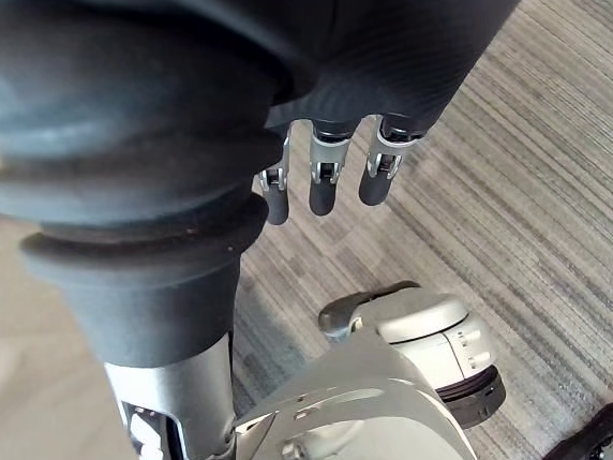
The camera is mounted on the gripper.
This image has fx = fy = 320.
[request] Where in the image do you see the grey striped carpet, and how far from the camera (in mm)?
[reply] 558,189, 535 mm
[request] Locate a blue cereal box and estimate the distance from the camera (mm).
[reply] I can't answer that: there isn't a blue cereal box in the photo.
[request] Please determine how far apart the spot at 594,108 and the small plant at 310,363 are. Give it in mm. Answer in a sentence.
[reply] There isn't a small plant in this view.
